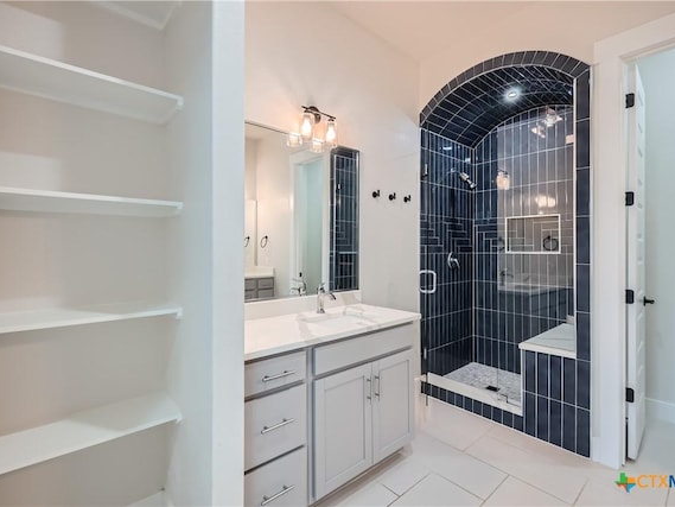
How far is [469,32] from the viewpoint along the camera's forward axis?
8.63ft

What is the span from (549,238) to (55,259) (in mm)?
3601

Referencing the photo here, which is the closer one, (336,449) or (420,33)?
(336,449)

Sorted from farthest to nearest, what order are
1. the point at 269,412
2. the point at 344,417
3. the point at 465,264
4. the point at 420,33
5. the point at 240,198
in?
the point at 465,264 > the point at 420,33 > the point at 344,417 > the point at 269,412 > the point at 240,198

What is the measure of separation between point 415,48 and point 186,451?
10.3 ft

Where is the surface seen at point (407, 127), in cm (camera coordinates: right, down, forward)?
(60, -108, 291)

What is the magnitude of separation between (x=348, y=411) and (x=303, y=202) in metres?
1.26

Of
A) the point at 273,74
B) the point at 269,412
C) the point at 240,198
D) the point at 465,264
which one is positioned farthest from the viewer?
the point at 465,264

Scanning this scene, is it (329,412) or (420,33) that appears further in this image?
(420,33)

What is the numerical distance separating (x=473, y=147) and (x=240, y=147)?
3.17 metres

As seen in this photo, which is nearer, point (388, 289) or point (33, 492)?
point (33, 492)

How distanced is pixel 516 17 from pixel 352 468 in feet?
10.2

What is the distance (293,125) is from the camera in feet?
7.03

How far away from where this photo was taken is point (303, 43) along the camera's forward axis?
2175mm

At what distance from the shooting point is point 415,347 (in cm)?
291

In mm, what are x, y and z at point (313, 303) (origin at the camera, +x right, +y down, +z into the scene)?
(-158, 329, 2242)

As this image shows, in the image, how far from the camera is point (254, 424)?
4.59ft

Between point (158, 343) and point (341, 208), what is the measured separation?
142cm

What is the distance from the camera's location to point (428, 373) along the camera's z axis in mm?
3051

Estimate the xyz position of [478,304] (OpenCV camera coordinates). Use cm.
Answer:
(153, 55, 369)

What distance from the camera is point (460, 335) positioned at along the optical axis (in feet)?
11.6

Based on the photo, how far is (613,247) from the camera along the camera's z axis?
2.04m

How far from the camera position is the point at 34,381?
1.21m
